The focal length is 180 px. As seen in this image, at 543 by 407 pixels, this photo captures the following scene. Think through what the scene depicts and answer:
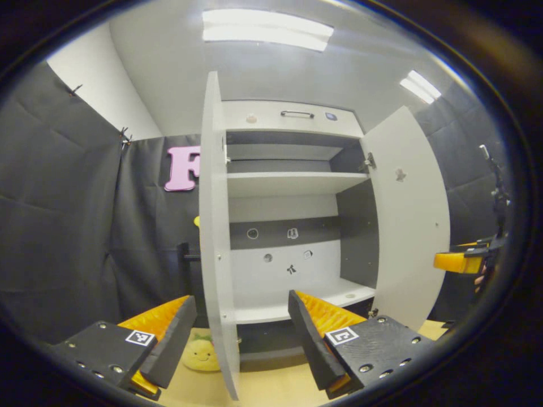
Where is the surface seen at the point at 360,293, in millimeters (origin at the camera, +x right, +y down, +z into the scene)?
(373, 391, 575)

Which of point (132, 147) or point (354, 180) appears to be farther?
point (132, 147)

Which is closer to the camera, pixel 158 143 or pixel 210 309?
pixel 210 309

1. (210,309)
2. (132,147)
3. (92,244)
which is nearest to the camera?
(210,309)

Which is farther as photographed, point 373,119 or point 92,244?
point 373,119

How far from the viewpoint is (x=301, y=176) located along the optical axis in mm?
583

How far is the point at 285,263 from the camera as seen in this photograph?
0.792 meters

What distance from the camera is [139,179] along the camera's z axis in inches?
33.83

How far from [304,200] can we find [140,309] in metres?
1.114

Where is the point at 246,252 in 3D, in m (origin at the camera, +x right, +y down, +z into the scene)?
(-0.104, 0.245, 0.765)

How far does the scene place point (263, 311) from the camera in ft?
1.729

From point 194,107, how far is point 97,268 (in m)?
2.549

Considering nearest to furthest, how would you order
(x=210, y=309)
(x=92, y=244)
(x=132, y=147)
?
1. (x=210, y=309)
2. (x=92, y=244)
3. (x=132, y=147)

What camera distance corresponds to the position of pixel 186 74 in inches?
59.55

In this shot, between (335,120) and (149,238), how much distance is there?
1.100m

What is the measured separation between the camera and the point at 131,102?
1402 millimetres

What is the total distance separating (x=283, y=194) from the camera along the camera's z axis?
81.7cm

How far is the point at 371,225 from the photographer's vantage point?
63.9cm

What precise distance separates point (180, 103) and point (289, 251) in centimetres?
257.4

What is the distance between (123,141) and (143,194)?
53.6cm

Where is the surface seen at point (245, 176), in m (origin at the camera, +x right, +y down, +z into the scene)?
(-0.079, -0.094, 0.545)

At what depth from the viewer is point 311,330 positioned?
0.085 metres

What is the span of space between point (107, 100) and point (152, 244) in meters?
1.800
